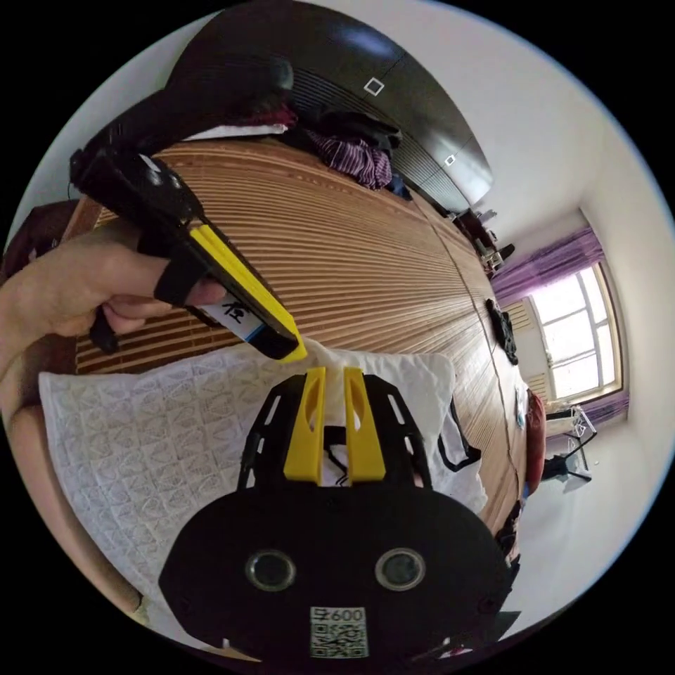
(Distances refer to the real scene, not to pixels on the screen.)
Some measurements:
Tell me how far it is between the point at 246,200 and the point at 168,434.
0.335 m
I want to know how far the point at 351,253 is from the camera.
0.354 m
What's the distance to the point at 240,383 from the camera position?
0.179 m
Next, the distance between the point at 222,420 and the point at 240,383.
0.040 m
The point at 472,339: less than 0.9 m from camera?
yep
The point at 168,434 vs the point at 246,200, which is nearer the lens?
the point at 168,434
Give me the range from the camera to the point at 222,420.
0.158 m
